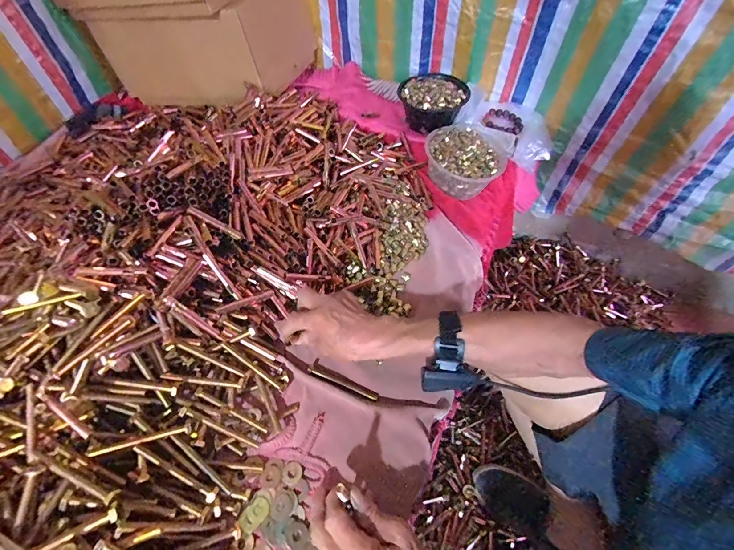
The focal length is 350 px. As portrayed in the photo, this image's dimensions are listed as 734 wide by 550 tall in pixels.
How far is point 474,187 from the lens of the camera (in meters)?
0.70

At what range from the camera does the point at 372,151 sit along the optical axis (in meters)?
0.74

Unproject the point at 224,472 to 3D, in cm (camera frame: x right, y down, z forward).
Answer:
(-17.4, 24.1, 42.9)

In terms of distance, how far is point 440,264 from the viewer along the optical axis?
63.4 centimetres

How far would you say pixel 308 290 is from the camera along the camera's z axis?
0.49 meters

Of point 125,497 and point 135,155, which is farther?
point 135,155

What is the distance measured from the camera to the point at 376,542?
341 mm

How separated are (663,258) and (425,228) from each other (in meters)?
0.92

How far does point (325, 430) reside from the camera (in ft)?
1.51

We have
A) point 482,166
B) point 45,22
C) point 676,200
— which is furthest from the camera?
point 676,200

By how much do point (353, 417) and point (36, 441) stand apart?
361mm

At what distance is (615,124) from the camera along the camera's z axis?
2.747ft

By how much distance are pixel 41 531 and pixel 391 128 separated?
34.23 inches

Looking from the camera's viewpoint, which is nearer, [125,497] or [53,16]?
[125,497]

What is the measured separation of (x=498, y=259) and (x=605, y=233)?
13.26 inches

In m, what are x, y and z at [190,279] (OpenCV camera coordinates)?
(-0.249, 0.007, 0.498)

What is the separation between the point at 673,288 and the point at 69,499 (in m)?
1.56

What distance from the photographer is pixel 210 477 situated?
407mm

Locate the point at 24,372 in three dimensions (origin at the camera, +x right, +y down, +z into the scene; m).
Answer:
(-0.414, 0.118, 0.426)

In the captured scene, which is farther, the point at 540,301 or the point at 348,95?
the point at 540,301

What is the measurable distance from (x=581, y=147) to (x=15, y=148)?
1.33m

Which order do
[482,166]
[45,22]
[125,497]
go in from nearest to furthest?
1. [125,497]
2. [482,166]
3. [45,22]

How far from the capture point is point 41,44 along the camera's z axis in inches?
30.19
